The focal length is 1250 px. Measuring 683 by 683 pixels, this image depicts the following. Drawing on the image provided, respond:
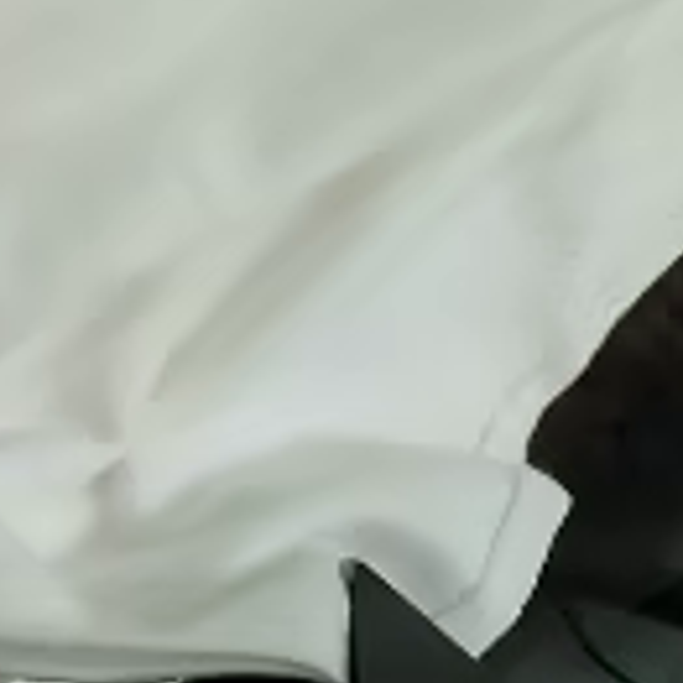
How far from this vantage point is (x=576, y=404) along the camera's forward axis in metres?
0.299

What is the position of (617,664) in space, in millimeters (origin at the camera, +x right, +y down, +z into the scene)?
(79, 92, 352)

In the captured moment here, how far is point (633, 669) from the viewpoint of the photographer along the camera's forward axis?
35.7 cm

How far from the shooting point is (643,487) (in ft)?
1.076

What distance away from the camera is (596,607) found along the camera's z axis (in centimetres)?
33.6

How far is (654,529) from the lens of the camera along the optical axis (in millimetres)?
338

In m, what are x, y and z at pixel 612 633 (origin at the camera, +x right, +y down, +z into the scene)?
(0.076, 0.081, 0.345)

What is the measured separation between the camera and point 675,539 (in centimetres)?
34.5

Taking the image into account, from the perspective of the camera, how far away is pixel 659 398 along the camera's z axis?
0.318 meters

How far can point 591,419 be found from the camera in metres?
0.305

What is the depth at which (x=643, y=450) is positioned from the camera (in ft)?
1.058
